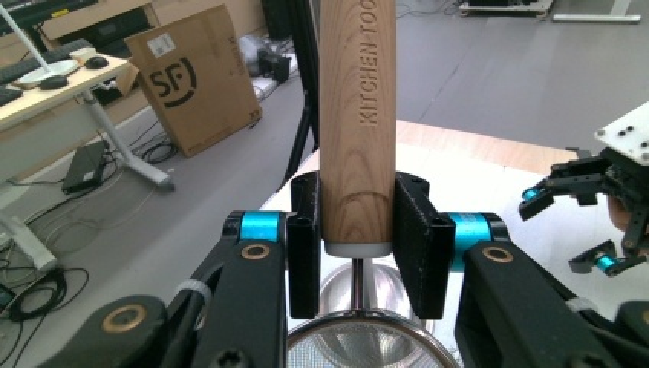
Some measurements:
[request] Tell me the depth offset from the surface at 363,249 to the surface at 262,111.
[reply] 1.95m
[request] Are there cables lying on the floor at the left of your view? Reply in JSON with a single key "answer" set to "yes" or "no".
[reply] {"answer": "yes"}
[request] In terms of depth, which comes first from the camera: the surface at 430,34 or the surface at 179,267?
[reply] the surface at 179,267
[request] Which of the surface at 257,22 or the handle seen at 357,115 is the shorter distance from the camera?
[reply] the handle seen at 357,115
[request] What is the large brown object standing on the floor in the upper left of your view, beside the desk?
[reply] It is a cardboard box with a black logo printed on it.
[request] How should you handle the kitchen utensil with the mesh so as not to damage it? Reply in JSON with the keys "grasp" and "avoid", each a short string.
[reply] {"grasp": "hold it firmly by the wooden handle", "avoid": "squeezing or pressing on the fine mesh, which could dent"}
